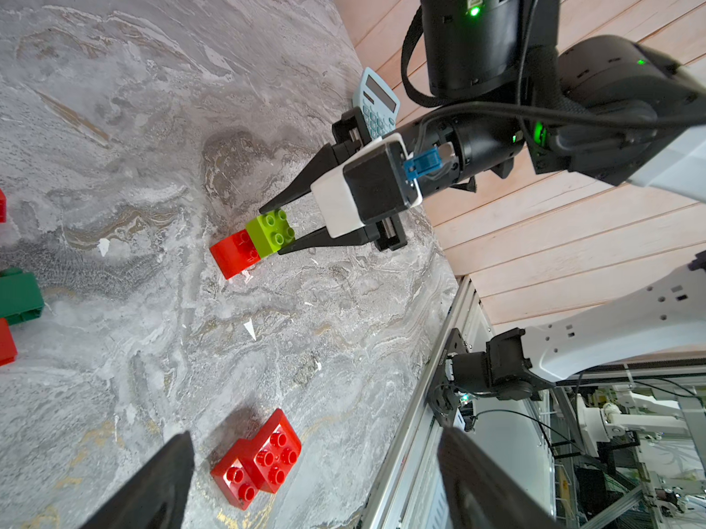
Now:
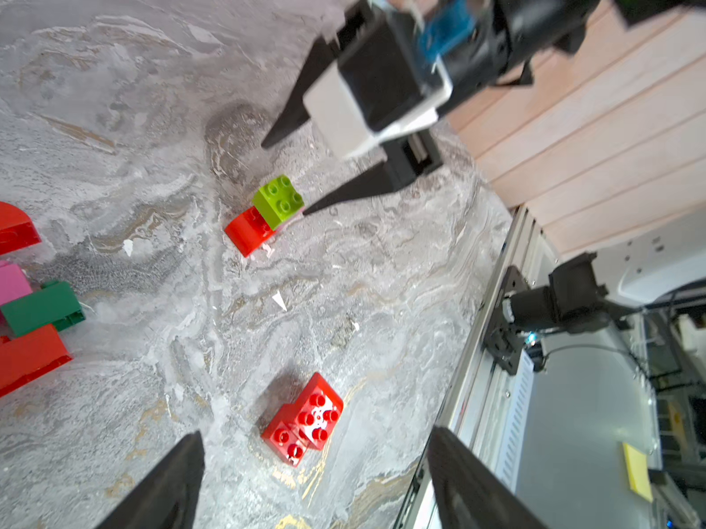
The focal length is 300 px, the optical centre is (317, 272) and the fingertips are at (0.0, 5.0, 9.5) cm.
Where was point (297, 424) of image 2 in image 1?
[255, 462]
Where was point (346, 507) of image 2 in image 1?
out of view
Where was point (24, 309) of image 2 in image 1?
out of view
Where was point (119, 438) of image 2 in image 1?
[51, 461]
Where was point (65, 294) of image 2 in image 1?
[29, 287]
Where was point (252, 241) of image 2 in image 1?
[236, 264]
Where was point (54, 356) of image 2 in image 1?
out of view
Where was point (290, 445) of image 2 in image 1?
[242, 485]
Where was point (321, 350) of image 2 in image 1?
[283, 385]
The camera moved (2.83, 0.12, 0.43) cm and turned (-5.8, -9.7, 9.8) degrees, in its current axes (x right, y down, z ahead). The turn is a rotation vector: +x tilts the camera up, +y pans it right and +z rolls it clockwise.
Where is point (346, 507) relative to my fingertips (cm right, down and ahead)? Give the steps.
Match in image 1: out of view, so can't triangulate
Estimated depth ~ 26.0 cm
Right of the camera ~ 2.5 cm
Down from the camera ~ 19.1 cm
From the fingertips = (right, down, depth) - fingertips = (2.5, 19.1, 26.0) - (0.0, 5.0, 9.5) = (2.5, 14.1, 16.5) cm
Between the fingers? no
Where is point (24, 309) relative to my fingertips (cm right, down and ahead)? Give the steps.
Match in image 1: out of view, so can't triangulate
Estimated depth ~ 16.7 cm
Right of the camera ~ -16.3 cm
Down from the camera ~ 1.9 cm
From the fingertips = (right, down, depth) - fingertips = (-16.3, 1.9, 16.7) - (0.0, 5.0, 9.5) = (-16.3, -3.1, 7.2) cm
Between the fingers? no
